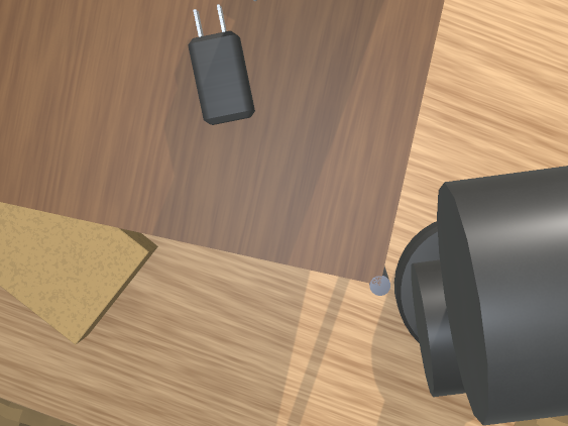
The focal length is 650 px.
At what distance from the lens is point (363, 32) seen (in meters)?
0.345

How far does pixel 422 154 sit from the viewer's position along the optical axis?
63.5 centimetres

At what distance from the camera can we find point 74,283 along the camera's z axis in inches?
25.51

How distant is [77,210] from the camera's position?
371 millimetres

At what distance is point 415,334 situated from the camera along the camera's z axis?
24.47 inches

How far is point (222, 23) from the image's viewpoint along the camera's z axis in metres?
0.341

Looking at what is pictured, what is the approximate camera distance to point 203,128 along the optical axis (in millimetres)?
359

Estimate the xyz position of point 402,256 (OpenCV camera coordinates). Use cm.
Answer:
(11.6, 4.3, 63.5)

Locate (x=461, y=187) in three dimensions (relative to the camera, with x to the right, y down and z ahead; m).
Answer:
(0.076, -0.011, 0.275)

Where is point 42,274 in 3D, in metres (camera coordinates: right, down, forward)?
(-0.231, 0.058, 0.650)

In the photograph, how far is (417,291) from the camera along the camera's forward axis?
0.519 meters

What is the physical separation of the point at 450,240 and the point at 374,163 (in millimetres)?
77

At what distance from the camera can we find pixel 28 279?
65.2 cm

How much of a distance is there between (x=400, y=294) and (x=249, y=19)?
0.349 m
